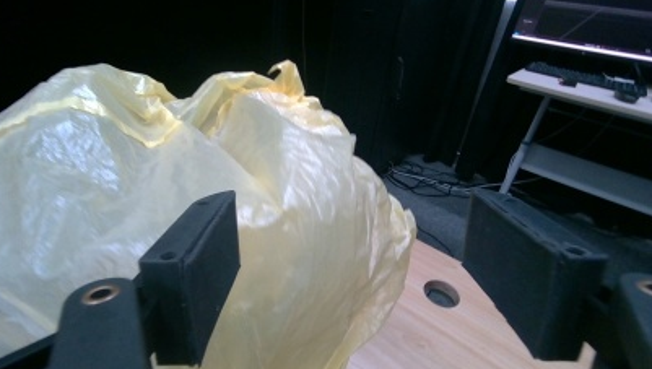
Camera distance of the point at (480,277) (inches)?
3.7
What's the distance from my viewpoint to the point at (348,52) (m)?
1.570
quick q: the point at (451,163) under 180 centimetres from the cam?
no
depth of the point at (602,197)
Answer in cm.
170.6
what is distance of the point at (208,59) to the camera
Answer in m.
1.402
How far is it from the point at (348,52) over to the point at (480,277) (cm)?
159.7
